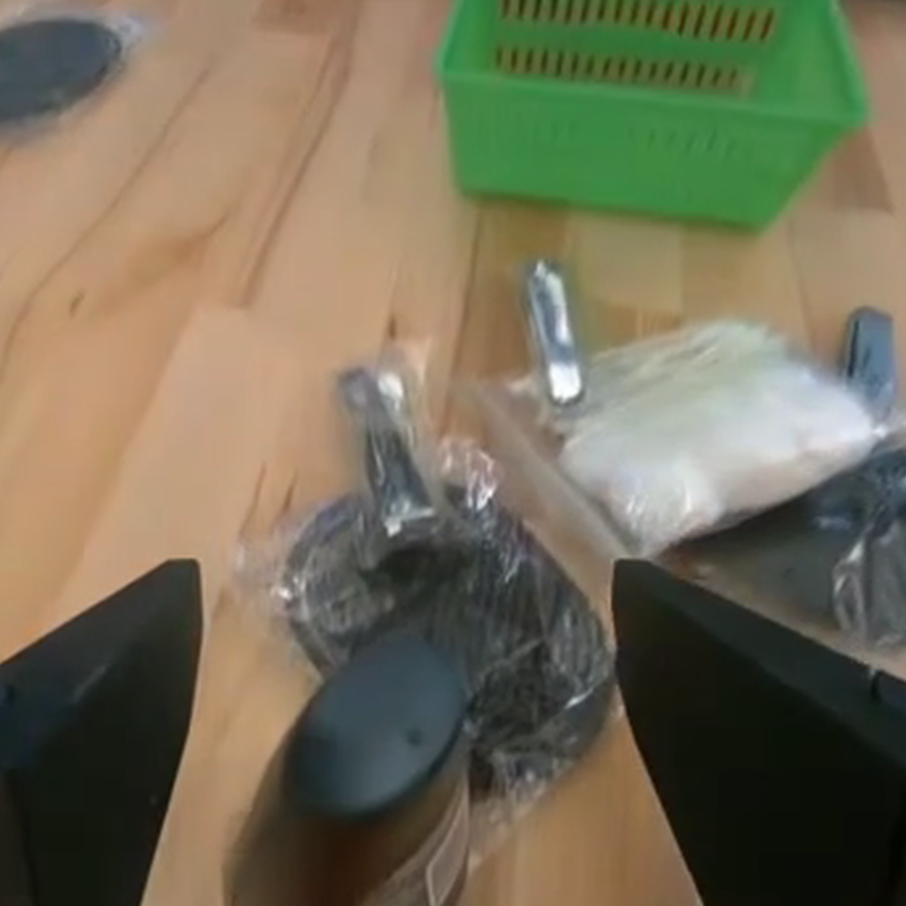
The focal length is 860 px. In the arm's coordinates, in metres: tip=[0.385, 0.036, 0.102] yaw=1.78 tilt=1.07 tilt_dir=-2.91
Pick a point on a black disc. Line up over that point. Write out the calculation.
Black disc: at (11, 77)
Spot straight below the gripper: (406, 864)
Offset right in the image ≈ -0.177 m
Offset up in the image ≈ 0.352 m
Image right, in the arm's axes = (cos(yaw), sin(yaw)) = (cos(1.78), sin(1.78)) = (-0.208, 0.978)
Image up, in the arm's axes = (-sin(yaw), cos(yaw)) = (-0.978, -0.208)
Move = offset right × image right + offset up × image up = -0.177 × (-0.208, 0.978) + 0.352 × (-0.978, -0.208) = (-0.307, -0.246) m
Target = tip + move = (0.385, 0.036) + (-0.307, -0.246) = (0.078, -0.210) m
Distance to move = √((-0.307)² + (-0.246)²) = 0.393 m
Already lined up (within 0.02 m)? 0.393 ≥ 0.02, so no
